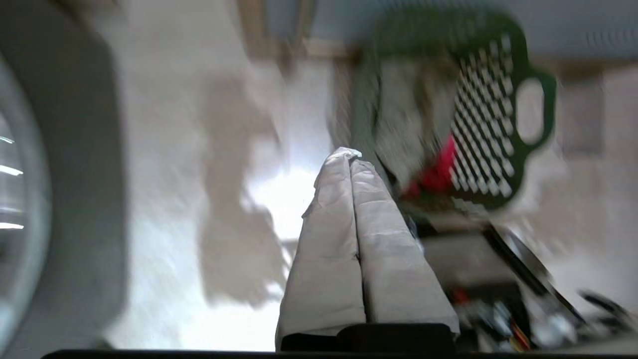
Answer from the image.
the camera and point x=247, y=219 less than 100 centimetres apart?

yes

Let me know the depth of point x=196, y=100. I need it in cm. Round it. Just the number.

88

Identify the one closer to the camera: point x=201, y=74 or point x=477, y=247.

point x=477, y=247

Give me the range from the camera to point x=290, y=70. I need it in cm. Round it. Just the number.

89

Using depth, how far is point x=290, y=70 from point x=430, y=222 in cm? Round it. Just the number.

55

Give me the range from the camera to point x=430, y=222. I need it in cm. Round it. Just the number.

68

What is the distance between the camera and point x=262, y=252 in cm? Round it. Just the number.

87

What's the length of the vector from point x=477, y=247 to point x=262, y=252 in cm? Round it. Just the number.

52

